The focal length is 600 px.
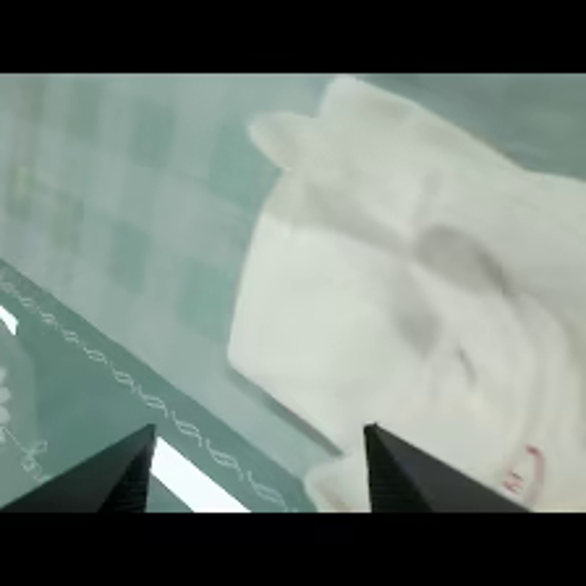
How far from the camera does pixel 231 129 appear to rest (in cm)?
37.2

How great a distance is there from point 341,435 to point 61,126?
37.1cm

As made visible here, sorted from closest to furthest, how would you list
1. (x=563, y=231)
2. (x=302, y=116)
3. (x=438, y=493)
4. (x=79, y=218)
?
(x=438, y=493) < (x=563, y=231) < (x=302, y=116) < (x=79, y=218)

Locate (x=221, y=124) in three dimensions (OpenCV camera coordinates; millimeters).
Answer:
(-21, -127, 378)

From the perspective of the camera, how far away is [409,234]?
284 millimetres

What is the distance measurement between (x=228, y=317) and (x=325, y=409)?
0.09 m

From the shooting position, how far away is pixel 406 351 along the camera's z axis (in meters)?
0.28

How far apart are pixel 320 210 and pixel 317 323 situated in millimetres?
60

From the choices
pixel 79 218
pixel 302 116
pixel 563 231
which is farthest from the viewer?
pixel 79 218

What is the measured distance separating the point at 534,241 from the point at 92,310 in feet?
1.11

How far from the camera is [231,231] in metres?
0.37

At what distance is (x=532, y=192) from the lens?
24.7cm

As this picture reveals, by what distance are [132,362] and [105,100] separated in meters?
0.21

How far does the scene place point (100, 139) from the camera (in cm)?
47.3

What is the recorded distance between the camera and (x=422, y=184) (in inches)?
11.02

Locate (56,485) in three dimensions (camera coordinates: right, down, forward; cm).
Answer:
(-4.8, 3.9, 14.5)

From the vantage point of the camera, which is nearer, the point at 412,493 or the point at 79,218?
the point at 412,493

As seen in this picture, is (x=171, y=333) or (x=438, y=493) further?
(x=171, y=333)

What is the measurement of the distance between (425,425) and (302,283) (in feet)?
0.33

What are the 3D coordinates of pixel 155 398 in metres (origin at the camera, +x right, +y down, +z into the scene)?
(-0.069, 0.051, 0.421)

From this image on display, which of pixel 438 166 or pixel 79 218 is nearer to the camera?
pixel 438 166

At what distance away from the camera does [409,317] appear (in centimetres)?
28.3

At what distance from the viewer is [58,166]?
1.700 ft
